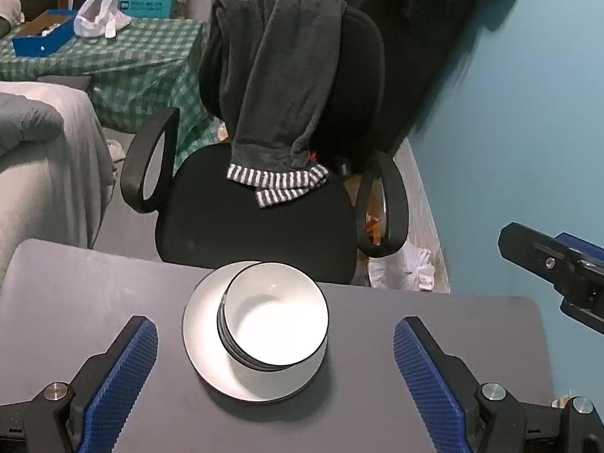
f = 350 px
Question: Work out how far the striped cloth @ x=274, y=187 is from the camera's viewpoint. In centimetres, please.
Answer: The camera is 88 centimetres from the striped cloth @ x=274, y=187.

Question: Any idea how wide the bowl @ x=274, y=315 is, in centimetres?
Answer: roughly 12 centimetres

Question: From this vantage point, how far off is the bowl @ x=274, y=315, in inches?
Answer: Roughly 14 inches from the viewpoint.

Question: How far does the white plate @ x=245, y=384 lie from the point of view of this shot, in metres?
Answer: 0.36 metres from the camera.

